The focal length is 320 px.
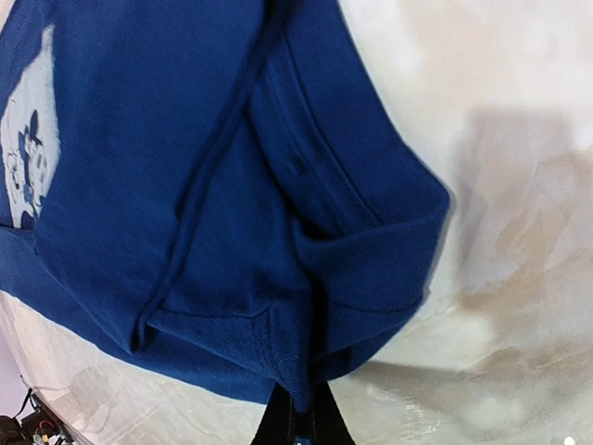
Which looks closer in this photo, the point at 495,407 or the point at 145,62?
the point at 495,407

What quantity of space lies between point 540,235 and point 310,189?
0.213 feet

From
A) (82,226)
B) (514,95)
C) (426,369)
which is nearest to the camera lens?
(514,95)

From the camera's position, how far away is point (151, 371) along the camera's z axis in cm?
14.2

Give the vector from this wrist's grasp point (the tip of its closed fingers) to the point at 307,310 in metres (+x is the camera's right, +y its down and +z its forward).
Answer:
(0.001, -0.026, -0.002)

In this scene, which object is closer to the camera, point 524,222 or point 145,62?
point 524,222

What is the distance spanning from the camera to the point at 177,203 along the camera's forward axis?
0.106 m

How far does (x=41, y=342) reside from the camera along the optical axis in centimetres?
27.7

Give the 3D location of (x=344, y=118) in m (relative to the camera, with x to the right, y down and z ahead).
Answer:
(0.012, -0.027, 0.080)

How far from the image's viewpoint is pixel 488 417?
8.0 cm

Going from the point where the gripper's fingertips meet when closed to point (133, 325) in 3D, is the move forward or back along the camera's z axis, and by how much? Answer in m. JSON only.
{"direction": "forward", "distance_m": 0.035}

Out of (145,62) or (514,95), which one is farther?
(145,62)

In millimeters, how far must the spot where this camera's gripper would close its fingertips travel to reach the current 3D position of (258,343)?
20

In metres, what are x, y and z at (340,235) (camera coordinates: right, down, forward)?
(0.012, 0.004, 0.086)

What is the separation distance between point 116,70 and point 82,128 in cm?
3.7

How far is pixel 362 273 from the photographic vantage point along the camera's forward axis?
8.4cm

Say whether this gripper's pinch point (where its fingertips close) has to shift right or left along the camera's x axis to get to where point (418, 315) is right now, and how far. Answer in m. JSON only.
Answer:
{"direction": "right", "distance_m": 0.034}

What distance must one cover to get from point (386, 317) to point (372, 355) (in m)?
0.018

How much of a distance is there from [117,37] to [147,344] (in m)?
0.143

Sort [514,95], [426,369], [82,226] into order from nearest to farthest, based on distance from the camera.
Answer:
[514,95]
[426,369]
[82,226]

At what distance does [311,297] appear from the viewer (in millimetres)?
93

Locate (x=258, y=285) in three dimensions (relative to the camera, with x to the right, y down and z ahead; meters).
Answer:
(-0.013, 0.020, 0.099)

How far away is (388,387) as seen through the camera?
0.093 m

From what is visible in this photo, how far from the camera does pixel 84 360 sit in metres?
0.207

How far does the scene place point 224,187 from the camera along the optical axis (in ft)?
0.322

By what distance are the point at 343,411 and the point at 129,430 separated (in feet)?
0.805
